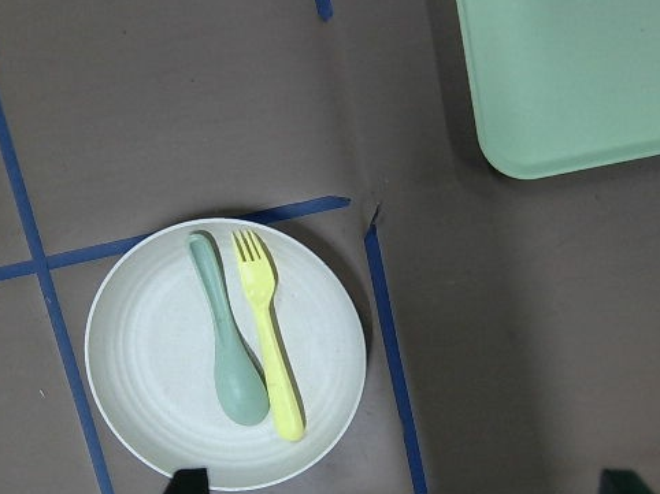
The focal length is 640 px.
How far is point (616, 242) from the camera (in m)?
0.454
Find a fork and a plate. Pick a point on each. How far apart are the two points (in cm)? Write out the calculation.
Fork: at (254, 262), depth ~ 44.9 cm
Plate: at (149, 344), depth ~ 47.7 cm
Gap in the image plane ~ 10.1 cm
Depth gap = 47.7 - 44.9 = 2.8 cm
Total distance = sqrt(gap in the image plane**2 + depth gap**2) = sqrt(10.1**2 + 2.8**2) = 10.5 cm
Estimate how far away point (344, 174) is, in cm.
45.1
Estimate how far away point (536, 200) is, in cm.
45.1
